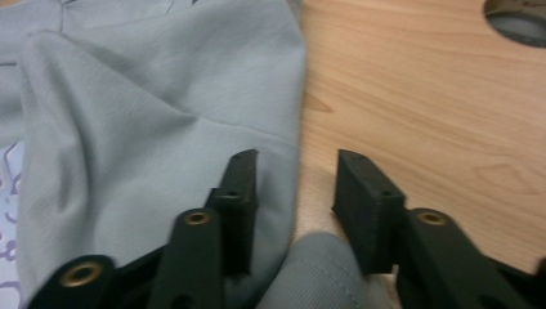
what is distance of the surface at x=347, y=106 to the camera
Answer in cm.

about 13 cm

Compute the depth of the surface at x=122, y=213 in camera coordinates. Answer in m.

about 0.10 m

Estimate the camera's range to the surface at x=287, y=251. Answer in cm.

about 9 cm

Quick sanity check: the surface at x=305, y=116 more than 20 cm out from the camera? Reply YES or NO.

NO

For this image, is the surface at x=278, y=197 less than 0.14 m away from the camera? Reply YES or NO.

YES

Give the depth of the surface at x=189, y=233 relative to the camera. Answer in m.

about 0.06 m

